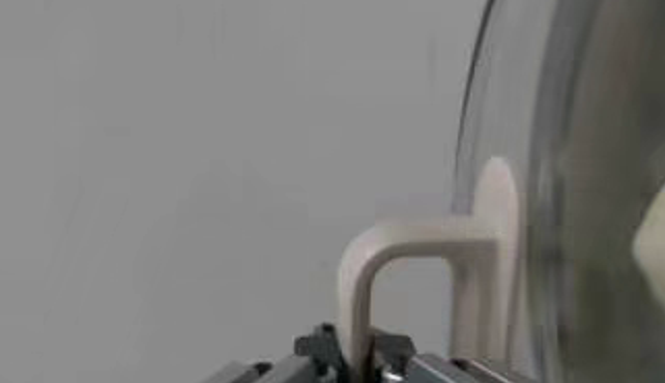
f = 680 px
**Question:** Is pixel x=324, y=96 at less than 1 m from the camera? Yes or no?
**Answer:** yes

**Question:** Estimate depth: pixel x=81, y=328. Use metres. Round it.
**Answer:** 0.54 m

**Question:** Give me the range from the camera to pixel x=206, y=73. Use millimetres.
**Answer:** 507 mm

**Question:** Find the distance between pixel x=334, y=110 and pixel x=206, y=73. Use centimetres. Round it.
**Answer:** 10 cm

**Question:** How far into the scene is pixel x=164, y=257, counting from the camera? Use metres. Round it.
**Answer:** 0.53 m

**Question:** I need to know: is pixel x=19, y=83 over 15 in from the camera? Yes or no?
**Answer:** yes

